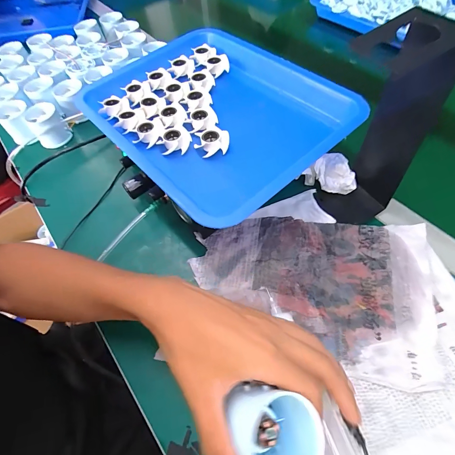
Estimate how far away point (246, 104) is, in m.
0.37
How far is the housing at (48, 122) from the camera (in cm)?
48.8
